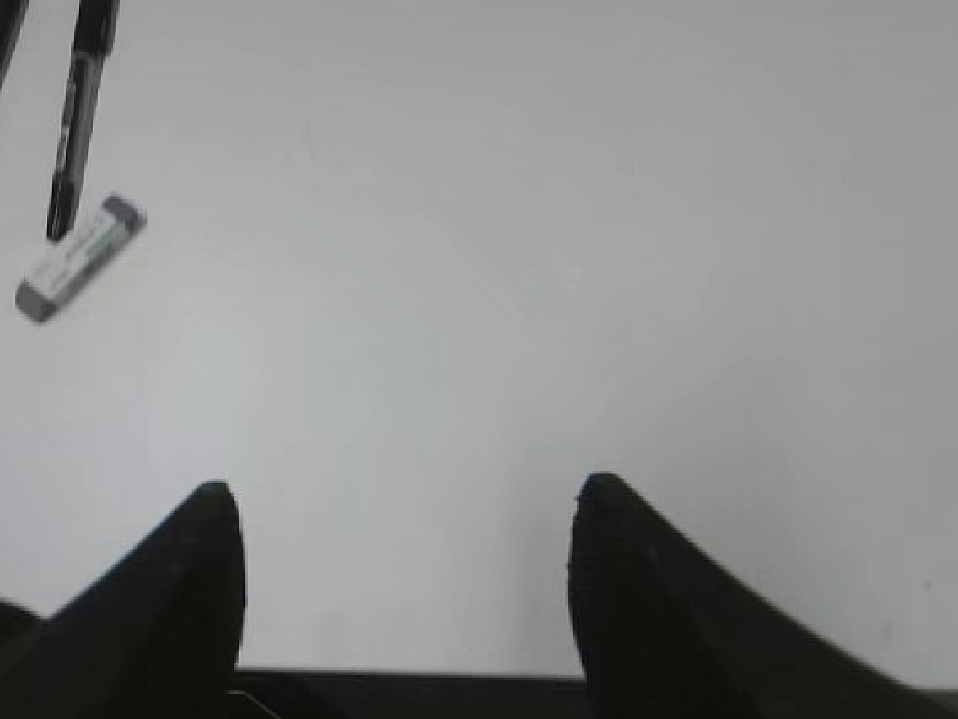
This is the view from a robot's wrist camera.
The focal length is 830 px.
The forward offset of the pen at (93,36) from the gripper's fingertips along the gripper's axis is 296 millimetres.
Centering the claw on the pen at (93,36) means moving it 134 millimetres to the left and 56 millimetres up.
In the photo, the eraser at (86,250) is found to the left of the gripper.
